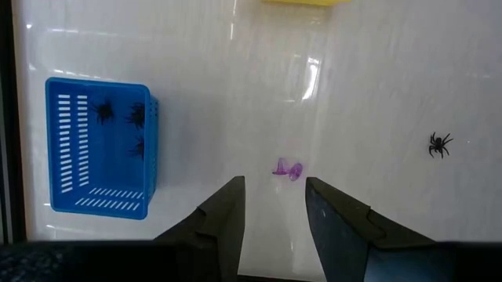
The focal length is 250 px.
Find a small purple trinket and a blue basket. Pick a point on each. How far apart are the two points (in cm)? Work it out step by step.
Small purple trinket: pixel (295, 171), depth ~ 33.2 cm
Blue basket: pixel (102, 168), depth ~ 33.6 cm
Gap across the image ~ 25.6 cm
Depth gap = 33.6 - 33.2 = 0.4 cm
Total distance = sqrt(gap across the image**2 + depth gap**2) = sqrt(25.6**2 + 0.4**2) = 25.6 cm
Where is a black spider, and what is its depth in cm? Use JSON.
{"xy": [438, 142], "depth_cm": 31.9}
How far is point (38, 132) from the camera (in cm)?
33.6
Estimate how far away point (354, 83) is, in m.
0.311
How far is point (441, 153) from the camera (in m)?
0.322
